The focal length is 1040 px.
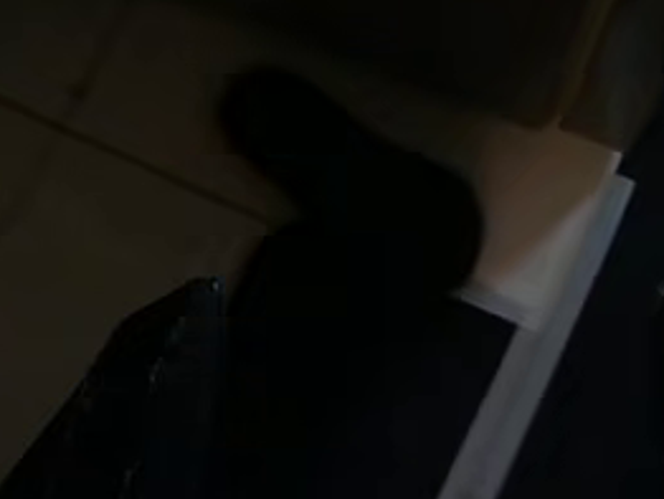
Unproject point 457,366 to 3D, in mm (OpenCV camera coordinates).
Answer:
(83, 76, 681)

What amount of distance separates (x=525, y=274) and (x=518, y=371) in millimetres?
64

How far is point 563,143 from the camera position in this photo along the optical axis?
709 millimetres

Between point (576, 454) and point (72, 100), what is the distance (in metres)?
0.434

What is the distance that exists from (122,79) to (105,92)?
0.016 m

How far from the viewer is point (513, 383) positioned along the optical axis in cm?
67.6

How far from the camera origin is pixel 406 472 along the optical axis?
2.195ft

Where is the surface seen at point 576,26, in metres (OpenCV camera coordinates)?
(0.129, -0.117, 0.532)

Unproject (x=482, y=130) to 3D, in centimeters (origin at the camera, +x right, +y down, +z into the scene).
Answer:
(10.6, -8.3, 71.6)

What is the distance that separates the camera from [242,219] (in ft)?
2.361

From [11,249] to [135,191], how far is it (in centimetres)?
9.7

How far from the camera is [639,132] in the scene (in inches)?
24.81

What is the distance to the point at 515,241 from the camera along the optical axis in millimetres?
697

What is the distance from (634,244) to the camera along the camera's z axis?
0.691 meters

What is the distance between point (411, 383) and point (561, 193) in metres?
0.165

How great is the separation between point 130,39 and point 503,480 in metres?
0.413

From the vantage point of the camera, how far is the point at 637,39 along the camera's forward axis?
52.0 cm

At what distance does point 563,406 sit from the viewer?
2.201 ft
